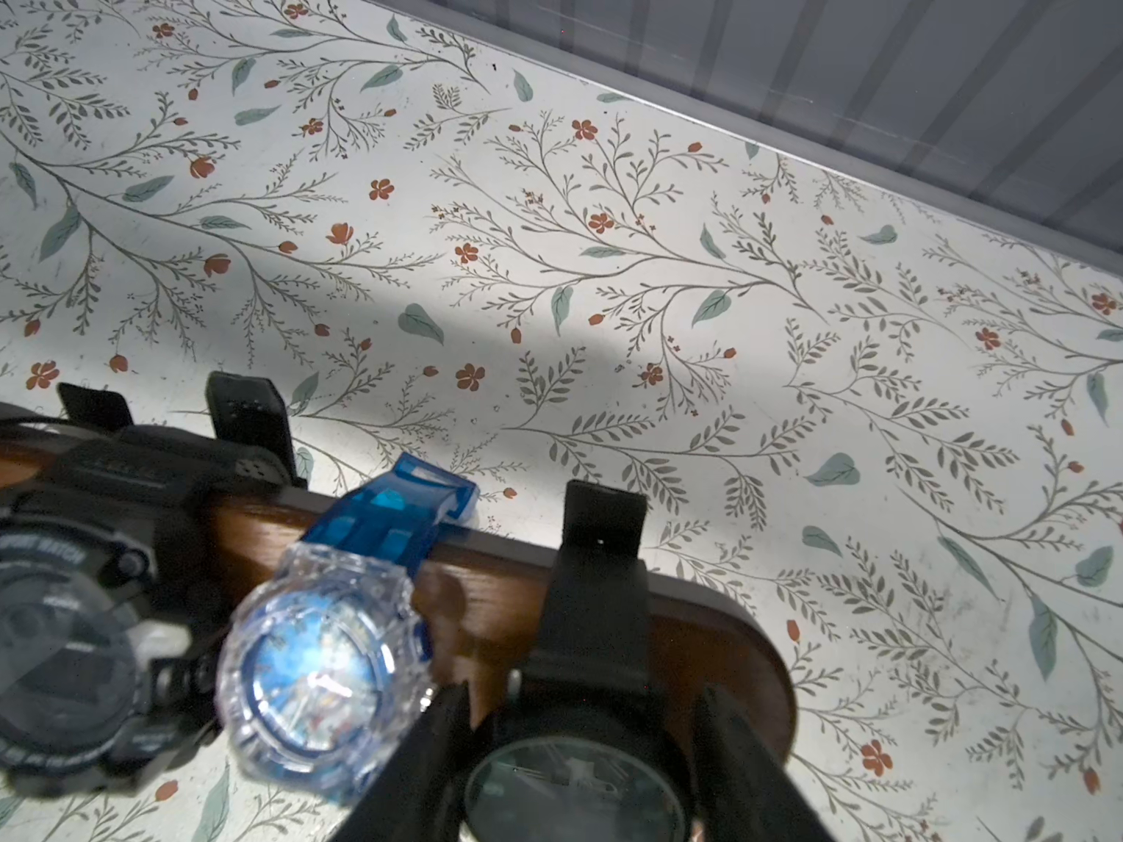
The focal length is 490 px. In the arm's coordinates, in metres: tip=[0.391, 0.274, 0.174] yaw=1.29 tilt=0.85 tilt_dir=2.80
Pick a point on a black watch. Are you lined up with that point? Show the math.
Black watch: pixel (577, 794)
Where the gripper would land, going straight down: (590, 714)
Gap right in the image ≈ -0.003 m
Gap up in the image ≈ -0.009 m
Image right, in the arm's axes = (cos(yaw), sin(yaw)) = (cos(1.29), sin(1.29)) = (0.277, 0.961)
Image up, in the arm's axes = (-sin(yaw), cos(yaw)) = (-0.961, 0.277)
Move = gap right × image right + gap up × image up = -0.003 × (0.277, 0.961) + (-0.009) × (-0.961, 0.277) = (0.008, -0.005) m
New position = tip + move = (0.391, 0.274) + (0.008, -0.005) = (0.399, 0.269) m
Length of the move = √(0.008² + (-0.005)²) = 0.009 m
Lined up (within 0.02 m)? 0.009 < 0.02, so yes
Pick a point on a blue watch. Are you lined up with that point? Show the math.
Blue watch: pixel (323, 668)
Where the gripper would land, going straight down: (590, 714)
Gap right in the image ≈ -0.049 m
Gap up in the image ≈ 0.007 m
Image right, in the arm's axes = (cos(yaw), sin(yaw)) = (cos(1.29), sin(1.29)) = (0.277, 0.961)
Image up, in the arm's axes = (-sin(yaw), cos(yaw)) = (-0.961, 0.277)
Move = gap right × image right + gap up × image up = -0.049 × (0.277, 0.961) + 0.007 × (-0.961, 0.277) = (-0.020, -0.045) m
New position = tip + move = (0.391, 0.274) + (-0.020, -0.045) = (0.371, 0.229) m
Length of the move = √((-0.020)² + (-0.045)²) = 0.049 m
Lined up (within 0.02 m)? 0.049 ≥ 0.02, so no
